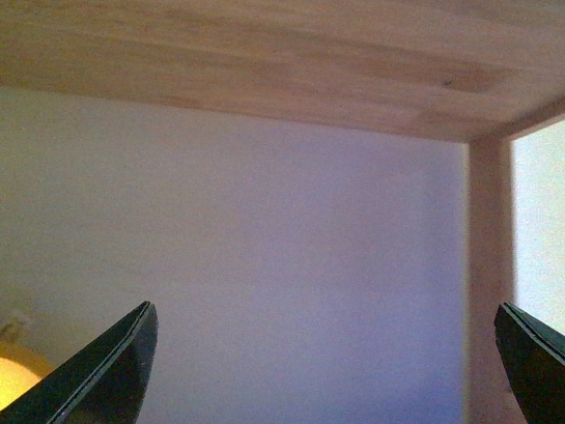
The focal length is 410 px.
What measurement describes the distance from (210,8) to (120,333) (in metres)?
0.26

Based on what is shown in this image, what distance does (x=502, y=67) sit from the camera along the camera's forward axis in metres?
0.35

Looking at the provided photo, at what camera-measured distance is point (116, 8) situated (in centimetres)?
29.7

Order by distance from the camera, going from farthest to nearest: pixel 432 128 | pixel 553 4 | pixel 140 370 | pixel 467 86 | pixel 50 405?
pixel 432 128 → pixel 467 86 → pixel 553 4 → pixel 140 370 → pixel 50 405

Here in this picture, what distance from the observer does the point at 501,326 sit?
9.8 centimetres

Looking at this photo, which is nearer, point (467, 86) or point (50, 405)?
point (50, 405)

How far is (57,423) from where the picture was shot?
2.55 inches

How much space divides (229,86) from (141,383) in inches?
14.53

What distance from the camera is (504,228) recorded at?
509 millimetres

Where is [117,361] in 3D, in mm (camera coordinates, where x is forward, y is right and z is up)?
(81, -33, -30)

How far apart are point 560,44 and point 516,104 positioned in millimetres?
130

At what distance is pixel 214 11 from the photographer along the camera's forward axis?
0.29m

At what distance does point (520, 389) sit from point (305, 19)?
0.27 m

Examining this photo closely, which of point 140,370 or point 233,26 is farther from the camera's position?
point 233,26

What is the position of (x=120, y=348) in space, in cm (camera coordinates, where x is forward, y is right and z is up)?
(8.3, -3.3, -2.8)

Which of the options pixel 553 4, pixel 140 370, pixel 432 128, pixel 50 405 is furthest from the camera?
pixel 432 128

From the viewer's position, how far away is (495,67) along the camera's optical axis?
0.35 meters

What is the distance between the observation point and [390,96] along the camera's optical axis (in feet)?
1.41

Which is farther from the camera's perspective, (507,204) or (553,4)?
(507,204)

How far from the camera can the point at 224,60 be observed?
36.5 cm

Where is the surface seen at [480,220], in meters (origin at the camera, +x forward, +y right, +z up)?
(0.543, 0.264, -0.011)

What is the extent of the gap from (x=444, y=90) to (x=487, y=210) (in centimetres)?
20.4

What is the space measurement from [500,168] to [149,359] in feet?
1.73
